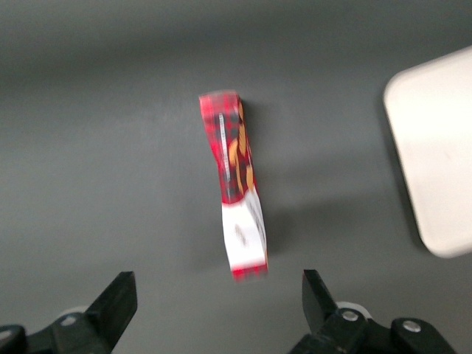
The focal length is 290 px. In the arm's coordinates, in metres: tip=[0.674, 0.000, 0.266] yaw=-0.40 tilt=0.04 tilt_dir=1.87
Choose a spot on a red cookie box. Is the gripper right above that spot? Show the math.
Red cookie box: at (237, 192)
Spot straight below the gripper: (230, 210)
Gap right in the image ≈ 0.009 m
Gap up in the image ≈ 0.020 m
Image right, in the arm's axes = (cos(yaw), sin(yaw)) = (cos(-0.40), sin(-0.40)) = (0.921, -0.389)
Image up, in the arm's axes = (-sin(yaw), cos(yaw)) = (0.389, 0.921)
Move = gap right · image right + gap up · image up = 0.009 · (0.921, -0.389) + 0.020 · (0.389, 0.921) = (0.016, 0.015) m
Target = tip + move = (0.674, 0.000) + (0.016, 0.015) = (0.690, 0.015) m
Length of the move = √(0.016² + 0.015²) = 0.022 m
Lined up (within 0.02 m)? 0.022 ≥ 0.02, so no
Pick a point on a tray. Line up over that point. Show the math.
Tray: at (435, 154)
Spot straight below the gripper: (230, 210)
Gap right in the image ≈ 0.286 m
Gap up in the image ≈ 0.055 m
Image right, in the arm's axes = (cos(yaw), sin(yaw)) = (cos(-0.40), sin(-0.40)) = (0.921, -0.389)
Image up, in the arm's axes = (-sin(yaw), cos(yaw)) = (0.389, 0.921)
Move = gap right · image right + gap up · image up = 0.286 · (0.921, -0.389) + 0.055 · (0.389, 0.921) = (0.285, -0.061) m
Target = tip + move = (0.674, 0.000) + (0.285, -0.061) = (0.959, -0.061) m
Length of the move = √(0.285² + (-0.061)²) = 0.291 m
Already lined up (within 0.02 m)? 0.291 ≥ 0.02, so no
